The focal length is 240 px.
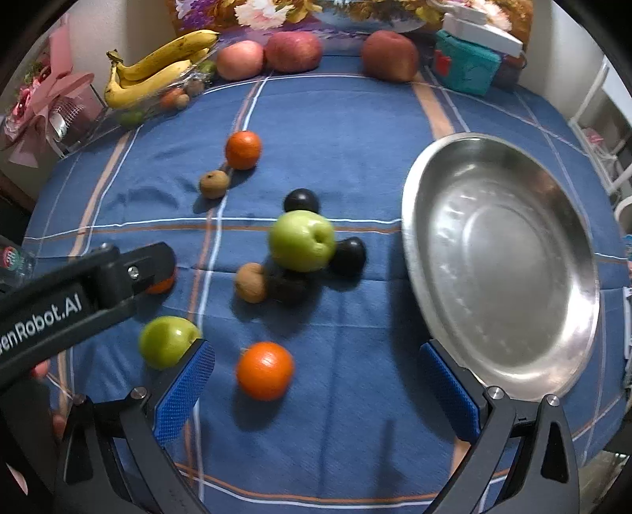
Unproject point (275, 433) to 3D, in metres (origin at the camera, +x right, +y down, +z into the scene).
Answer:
(-0.026, 0.108, 0.135)

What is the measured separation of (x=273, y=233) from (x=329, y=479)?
169mm

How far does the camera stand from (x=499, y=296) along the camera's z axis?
0.15 meters

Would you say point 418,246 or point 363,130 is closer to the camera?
point 418,246

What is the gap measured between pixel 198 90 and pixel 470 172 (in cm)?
35.7

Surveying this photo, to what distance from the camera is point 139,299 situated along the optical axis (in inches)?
6.71

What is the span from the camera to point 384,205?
0.17 metres

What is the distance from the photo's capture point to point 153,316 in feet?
0.54

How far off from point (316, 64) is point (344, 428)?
0.40m

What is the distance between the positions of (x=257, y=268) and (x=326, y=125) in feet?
0.51

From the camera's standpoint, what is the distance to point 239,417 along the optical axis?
0.14 meters

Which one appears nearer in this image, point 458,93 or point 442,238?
point 442,238

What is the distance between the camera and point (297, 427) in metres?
0.14

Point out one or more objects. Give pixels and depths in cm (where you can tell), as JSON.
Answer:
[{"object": "brown kiwi", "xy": [250, 282], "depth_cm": 14.9}, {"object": "empty steel bowl", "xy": [502, 261], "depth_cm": 15.8}, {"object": "orange", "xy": [265, 371], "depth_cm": 12.3}, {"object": "teal box", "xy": [466, 63]}, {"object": "green apple", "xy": [302, 240], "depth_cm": 12.8}, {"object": "clear tray", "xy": [158, 99]}]

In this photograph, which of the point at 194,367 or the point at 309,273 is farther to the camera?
the point at 309,273

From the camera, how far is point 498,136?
0.19m

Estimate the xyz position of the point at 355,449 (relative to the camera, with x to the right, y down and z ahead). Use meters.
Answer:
(0.027, 0.118, 0.128)

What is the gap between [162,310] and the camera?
6.55 inches
